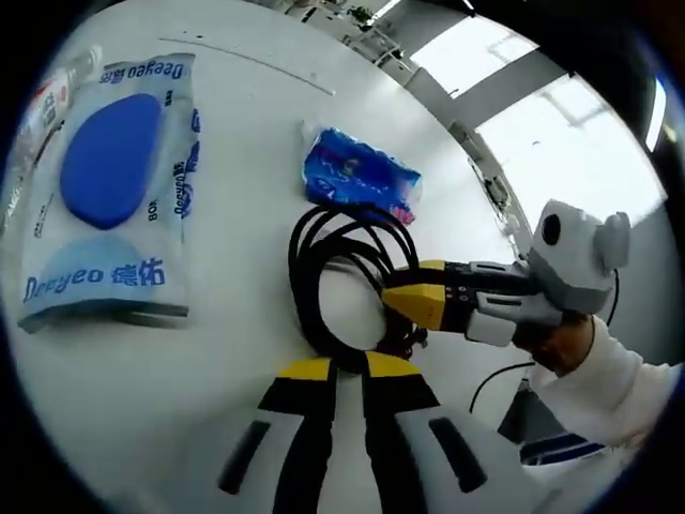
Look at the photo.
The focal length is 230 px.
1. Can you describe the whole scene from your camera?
My yellow-tipped jaws point at a loop of black cable on a white table, and another yellow, black and grey gripper reaches in from the right beside a person's arm in a white sleeve. A white and blue pack and a bottle lie on the left, with a blue packet further back. Bright windows are visible in the room behind the table.
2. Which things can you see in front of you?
I can see a coiled black cable, a white and blue Deeyeo pack, a small blue packet, a clear bottle with a label, and a second gripper on a white table.
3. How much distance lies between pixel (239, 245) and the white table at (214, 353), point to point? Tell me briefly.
~0.062 m
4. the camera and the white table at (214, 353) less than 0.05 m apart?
no
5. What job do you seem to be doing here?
I seem to be handling a coiled black cable on a table together with a second gripper.
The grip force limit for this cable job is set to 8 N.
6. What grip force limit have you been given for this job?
8 N
